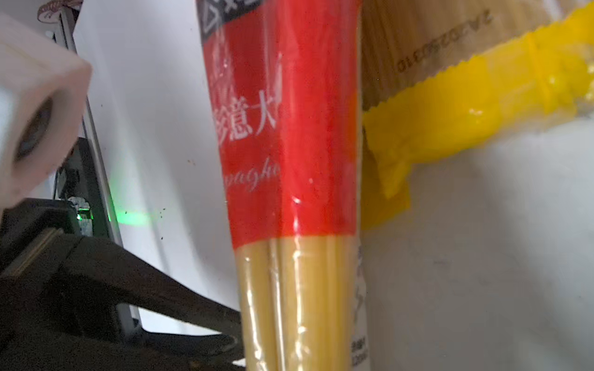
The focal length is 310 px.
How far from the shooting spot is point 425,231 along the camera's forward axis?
0.11 m

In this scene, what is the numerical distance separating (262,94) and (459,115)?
5.5cm

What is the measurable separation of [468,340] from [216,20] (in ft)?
0.41

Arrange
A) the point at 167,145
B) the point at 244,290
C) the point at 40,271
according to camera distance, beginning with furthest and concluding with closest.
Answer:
the point at 167,145 → the point at 40,271 → the point at 244,290

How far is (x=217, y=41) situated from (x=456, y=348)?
0.397ft

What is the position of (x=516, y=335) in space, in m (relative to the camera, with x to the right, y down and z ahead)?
(0.068, 0.044, 0.090)

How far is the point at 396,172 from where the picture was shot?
3.77 inches

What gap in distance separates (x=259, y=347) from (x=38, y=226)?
4.38 inches

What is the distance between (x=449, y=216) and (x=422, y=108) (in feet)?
0.13

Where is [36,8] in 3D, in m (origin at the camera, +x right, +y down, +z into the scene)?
(-0.339, -0.214, 0.458)

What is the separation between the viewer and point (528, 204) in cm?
9.2

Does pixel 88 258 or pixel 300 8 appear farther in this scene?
pixel 88 258

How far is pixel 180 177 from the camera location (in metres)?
0.23

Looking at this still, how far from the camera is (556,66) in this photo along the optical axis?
73mm

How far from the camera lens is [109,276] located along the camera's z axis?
12.1cm

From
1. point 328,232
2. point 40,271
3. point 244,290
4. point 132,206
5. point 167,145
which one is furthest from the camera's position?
point 132,206

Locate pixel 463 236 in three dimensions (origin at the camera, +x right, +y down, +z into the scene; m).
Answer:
(0.057, 0.017, 0.103)

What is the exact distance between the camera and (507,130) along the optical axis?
0.08 meters

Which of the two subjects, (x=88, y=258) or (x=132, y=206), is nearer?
(x=88, y=258)

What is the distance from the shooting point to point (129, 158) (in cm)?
28.8

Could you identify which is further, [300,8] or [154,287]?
[154,287]

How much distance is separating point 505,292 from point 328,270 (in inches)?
2.63

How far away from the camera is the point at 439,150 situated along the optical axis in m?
0.09
